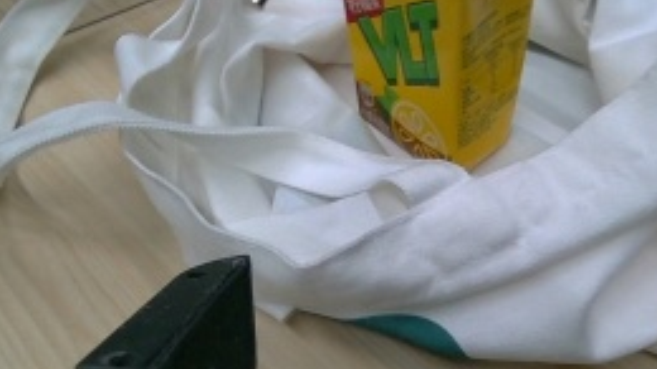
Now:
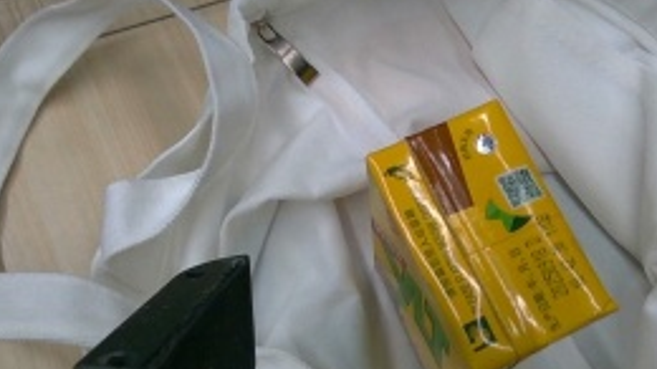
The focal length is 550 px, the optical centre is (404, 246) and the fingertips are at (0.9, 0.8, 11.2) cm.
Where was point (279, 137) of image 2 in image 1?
[249, 29]
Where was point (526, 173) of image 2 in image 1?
out of view
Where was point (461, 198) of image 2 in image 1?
out of view
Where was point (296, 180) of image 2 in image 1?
[275, 35]
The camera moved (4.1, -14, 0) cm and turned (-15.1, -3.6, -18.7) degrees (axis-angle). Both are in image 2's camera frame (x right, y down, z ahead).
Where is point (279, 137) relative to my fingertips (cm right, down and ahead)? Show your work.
Match in image 1: (249, 29)
Lens distortion: small
With the camera's turn undone = (249, 29) rotated by (15.1, 3.6, 18.7) degrees = (378, -198)
Shift in y = -198 − 137 = -335 px
Pixels from centre = -198 − 246 = -444 px
Depth = (focal length × move down − pixels from centre × move ahead) ÷ shift = (550 × (-14) − (-444) × 0) ÷ (-335) = (-7700 − 0) ÷ (-335) = -7700 ÷ (-335) = 23.0 cm
Right of the camera = (x − centre x) × depth ÷ focal length = (279 − 404) × 23.0 ÷ 550 = -5.2 cm
Down from the camera = (y − centre y) × depth ÷ focal length = (137 − 246) × 23.0 ÷ 550 = -4.6 cm
From the fingertips = (right, down, depth) − fingertips = (-5.2, -4.6, 23.0) − (0.9, 0.8, 11.2) = (-6.1, -5.4, 11.8) cm
Between the fingers? no
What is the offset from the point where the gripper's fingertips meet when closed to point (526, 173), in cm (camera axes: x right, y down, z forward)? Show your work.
Match in image 1: out of view, so can't triangulate
Estimated depth ≈ 14.2 cm
Right of the camera = (x − centre x) × depth ÷ focal length = (526 − 404) × 14.2 ÷ 550 = 3.1 cm
Down from the camera = (y − centre y) × depth ÷ focal length = (173 − 246) × 14.2 ÷ 550 = -1.9 cm
From the fingertips = (right, down, depth) − fingertips = (3.1, -1.9, 14.2) − (0.9, 0.8, 11.2) = (2.2, -2.7, 3.0) cm
Between the fingers? no
